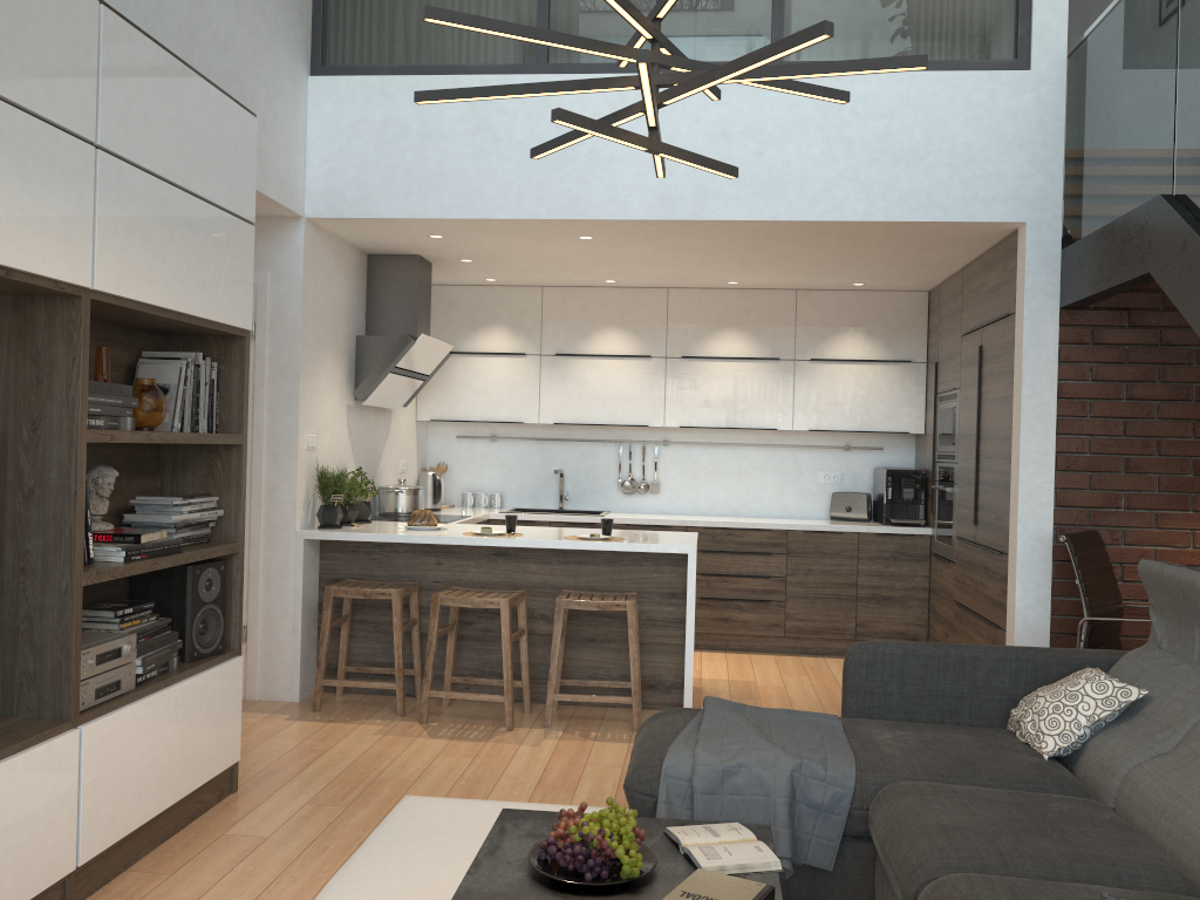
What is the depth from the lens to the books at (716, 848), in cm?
249.8
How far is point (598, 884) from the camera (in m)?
2.359
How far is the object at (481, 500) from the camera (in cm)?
742.4
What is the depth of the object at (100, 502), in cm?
327.6
